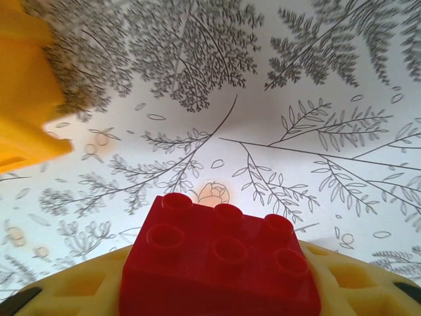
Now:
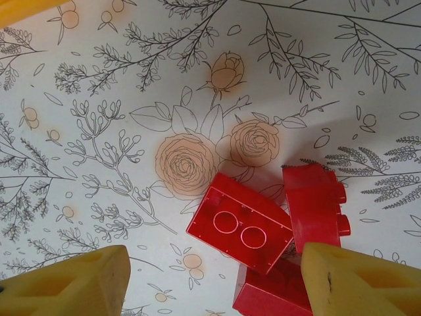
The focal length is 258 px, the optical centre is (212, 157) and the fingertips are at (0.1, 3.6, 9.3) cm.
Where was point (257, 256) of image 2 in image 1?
out of view
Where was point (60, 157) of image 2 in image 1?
[48, 271]
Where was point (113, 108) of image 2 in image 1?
[102, 228]
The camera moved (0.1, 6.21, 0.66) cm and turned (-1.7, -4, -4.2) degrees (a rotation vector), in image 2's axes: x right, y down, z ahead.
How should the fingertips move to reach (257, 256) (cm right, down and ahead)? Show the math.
In image 1: out of view, so can't triangulate
Depth by eye ≈ 13.3 cm
Right of the camera = (x − centre x) × depth / focal length = (257 − 212) × 13.3 / 258 = 2.3 cm
Down from the camera = (y − centre y) × depth / focal length = (256 − 157) × 13.3 / 258 = 5.1 cm
From the fingertips = (right, down, depth) − fingertips = (2.3, 5.1, 13.3) − (0.1, 3.6, 9.3) = (2.2, 1.5, 4.0) cm
Would the fingertips close on that exact spot? no
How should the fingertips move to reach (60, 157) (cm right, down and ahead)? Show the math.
In image 1: (48, 271)
Lens distortion: small
Without the rotation = (48, 271) rotated by (1.7, 4, 4.2) degrees = (67, 247)
Shift in y = 247 − 157 = 90 px
Pixels from centre = 247 − 157 = 90 px
Depth = (focal length × move down − pixels from centre × move ahead) / shift = (258 × 6.21 − 90 × 0.66) / 90 = (1602.18 − 59.4) / 90 = 1542.78 / 90 = 17.1 cm
Right of the camera ≈ -10.2 cm
Down from the camera ≈ -0.1 cm
From the fingertips = (right, down, depth) − fingertips = (-10.2, -0.1, 17.1) − (0.1, 3.6, 9.3) = (-10.3, -3.7, 7.8) cm
Would the fingertips close on that exact spot? no
